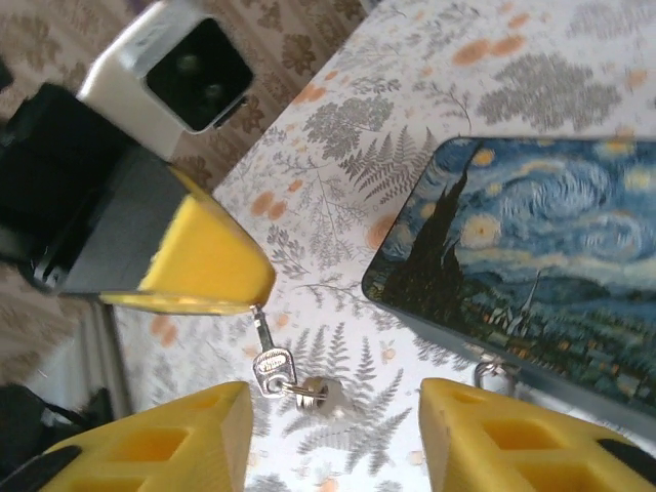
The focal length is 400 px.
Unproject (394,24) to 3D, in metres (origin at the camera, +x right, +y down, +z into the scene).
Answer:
(0.093, -0.327, 0.586)

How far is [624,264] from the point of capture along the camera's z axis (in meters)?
0.17

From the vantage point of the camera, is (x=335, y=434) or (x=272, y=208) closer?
(x=335, y=434)

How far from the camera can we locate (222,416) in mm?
73

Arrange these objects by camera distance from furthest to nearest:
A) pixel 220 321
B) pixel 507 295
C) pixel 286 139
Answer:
1. pixel 286 139
2. pixel 220 321
3. pixel 507 295

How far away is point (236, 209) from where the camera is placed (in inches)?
22.12

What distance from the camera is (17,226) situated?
0.468 ft

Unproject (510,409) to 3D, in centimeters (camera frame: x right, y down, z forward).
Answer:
(3.3, 3.0, 7.3)

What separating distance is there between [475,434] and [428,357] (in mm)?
226

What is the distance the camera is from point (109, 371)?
525 mm

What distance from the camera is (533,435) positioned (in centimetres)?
7.0

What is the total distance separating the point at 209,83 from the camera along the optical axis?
6.90 inches

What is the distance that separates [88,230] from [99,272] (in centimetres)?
2.4

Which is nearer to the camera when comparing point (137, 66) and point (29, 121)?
point (29, 121)

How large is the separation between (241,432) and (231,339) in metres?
0.35

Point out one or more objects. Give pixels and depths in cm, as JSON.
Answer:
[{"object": "floral tablecloth", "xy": [338, 154], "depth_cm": 48.6}, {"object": "padlock", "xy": [494, 371], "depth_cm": 21.0}, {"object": "key", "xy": [273, 367], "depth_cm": 13.2}, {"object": "blue painted box", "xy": [533, 246], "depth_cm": 20.0}]

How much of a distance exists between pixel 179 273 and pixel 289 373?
49 millimetres

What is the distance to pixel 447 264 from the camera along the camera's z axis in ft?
0.73
